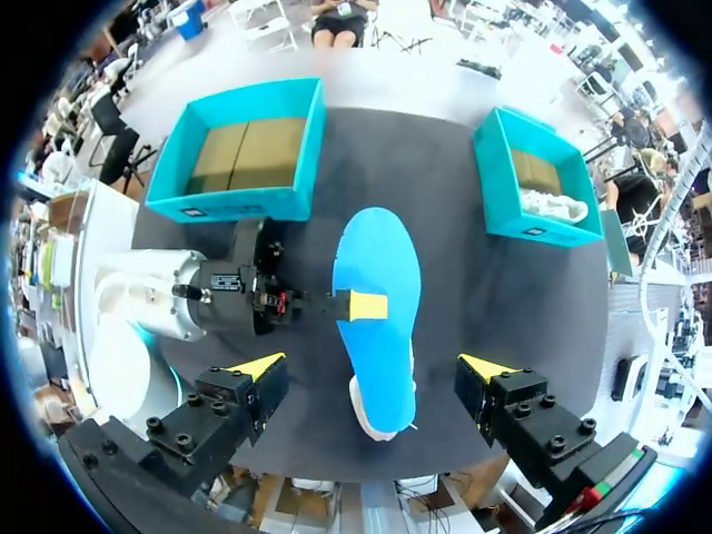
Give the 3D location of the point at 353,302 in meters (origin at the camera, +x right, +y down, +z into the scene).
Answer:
(-0.016, 0.024, 0.196)

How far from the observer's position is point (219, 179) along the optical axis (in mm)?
454

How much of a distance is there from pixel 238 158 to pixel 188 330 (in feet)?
1.554

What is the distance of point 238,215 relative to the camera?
0.426 metres

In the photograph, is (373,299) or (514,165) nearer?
(373,299)

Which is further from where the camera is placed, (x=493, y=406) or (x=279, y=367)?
(x=279, y=367)

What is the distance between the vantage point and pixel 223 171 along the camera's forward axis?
0.456m

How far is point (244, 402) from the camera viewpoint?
0.204 feet

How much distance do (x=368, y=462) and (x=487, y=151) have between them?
0.812 metres

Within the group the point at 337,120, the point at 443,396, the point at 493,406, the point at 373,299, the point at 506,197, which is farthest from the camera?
the point at 337,120

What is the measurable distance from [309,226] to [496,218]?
413mm

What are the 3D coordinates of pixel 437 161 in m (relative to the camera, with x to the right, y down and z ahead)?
(0.163, -0.277, 0.519)

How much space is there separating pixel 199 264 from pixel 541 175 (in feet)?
2.789

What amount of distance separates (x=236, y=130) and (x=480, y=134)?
650mm

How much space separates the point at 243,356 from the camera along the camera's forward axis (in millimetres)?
434

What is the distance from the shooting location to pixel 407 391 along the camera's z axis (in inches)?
8.95

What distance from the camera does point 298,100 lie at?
424 millimetres

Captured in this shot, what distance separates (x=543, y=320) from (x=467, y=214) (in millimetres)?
366

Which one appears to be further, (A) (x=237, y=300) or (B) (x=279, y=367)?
(A) (x=237, y=300)

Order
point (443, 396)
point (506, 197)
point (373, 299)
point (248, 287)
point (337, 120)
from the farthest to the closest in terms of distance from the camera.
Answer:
point (337, 120), point (443, 396), point (506, 197), point (373, 299), point (248, 287)

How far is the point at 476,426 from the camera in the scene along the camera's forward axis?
46.6cm

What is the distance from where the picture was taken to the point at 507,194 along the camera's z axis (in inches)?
16.25

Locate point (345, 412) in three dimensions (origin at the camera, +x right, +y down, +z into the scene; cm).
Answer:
(-5.8, 30.1, 44.3)
